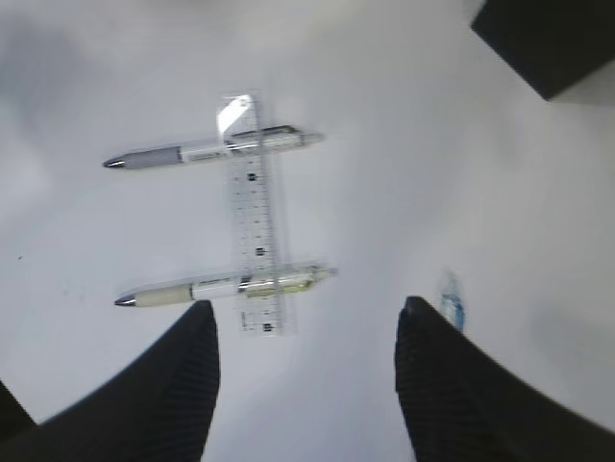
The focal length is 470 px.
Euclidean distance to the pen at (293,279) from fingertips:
19.4 cm
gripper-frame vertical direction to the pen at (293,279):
down
